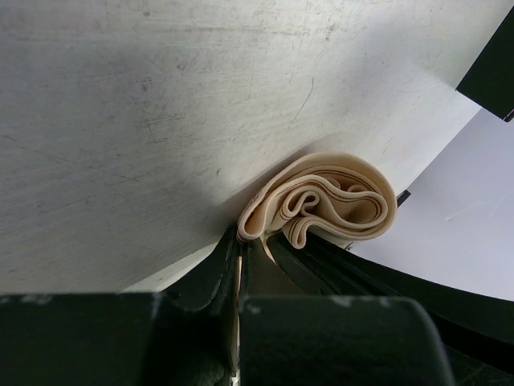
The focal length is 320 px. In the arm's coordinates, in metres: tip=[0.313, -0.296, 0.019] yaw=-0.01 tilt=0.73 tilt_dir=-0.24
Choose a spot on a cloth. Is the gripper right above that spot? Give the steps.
Cloth: at (332, 195)
Going straight down, the gripper lands at: (238, 225)
Gap right in the image: about 0.039 m
Gap up in the image: about 0.014 m
Image right, in the arm's axes = (cos(yaw), sin(yaw)) = (cos(-0.01), sin(-0.01)) = (1.000, -0.010)
Image up, in the arm's axes = (-sin(yaw), cos(yaw)) = (0.010, 1.000)
Move = gap right * image right + gap up * image up = 0.039 * (1.000, -0.010) + 0.014 * (0.010, 1.000) = (0.039, 0.014) m
Target = tip + move = (0.313, -0.296) + (0.039, 0.014) = (0.352, -0.282) m
Distance to move = sqrt(0.039^2 + 0.014^2) = 0.041 m
Lined up (within 0.02 m)? 0.041 >= 0.02, so no
